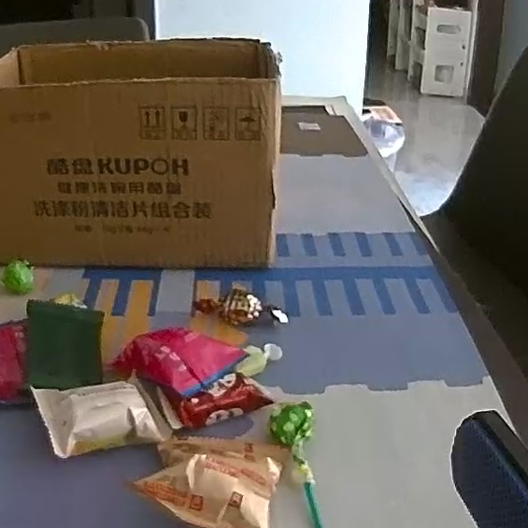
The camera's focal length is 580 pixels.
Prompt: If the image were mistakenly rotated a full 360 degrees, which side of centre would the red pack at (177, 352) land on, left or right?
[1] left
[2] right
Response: [1] left

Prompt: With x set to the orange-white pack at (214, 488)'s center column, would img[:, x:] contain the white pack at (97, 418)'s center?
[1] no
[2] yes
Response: [1] no

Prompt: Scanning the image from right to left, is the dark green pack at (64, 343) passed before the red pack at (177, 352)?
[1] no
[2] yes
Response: [1] no

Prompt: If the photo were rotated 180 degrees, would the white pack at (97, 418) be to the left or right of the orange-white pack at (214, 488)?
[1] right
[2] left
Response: [1] right

